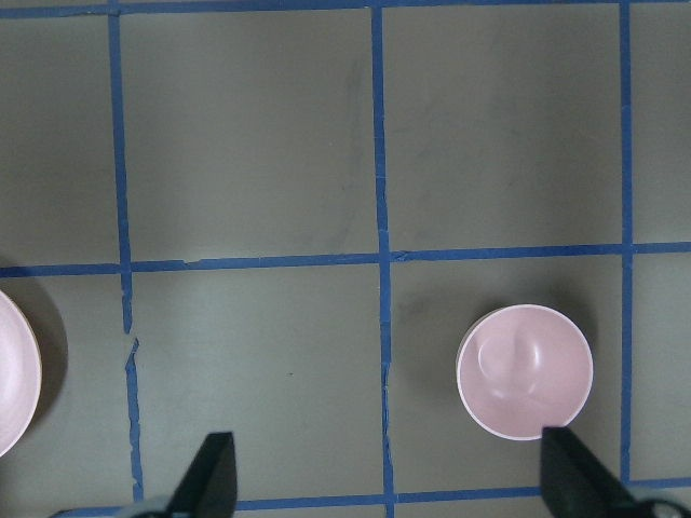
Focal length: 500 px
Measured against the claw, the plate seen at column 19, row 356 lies left.
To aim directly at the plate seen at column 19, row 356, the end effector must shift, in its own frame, down.
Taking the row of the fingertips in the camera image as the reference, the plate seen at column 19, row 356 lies above it.
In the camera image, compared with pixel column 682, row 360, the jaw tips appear lower.
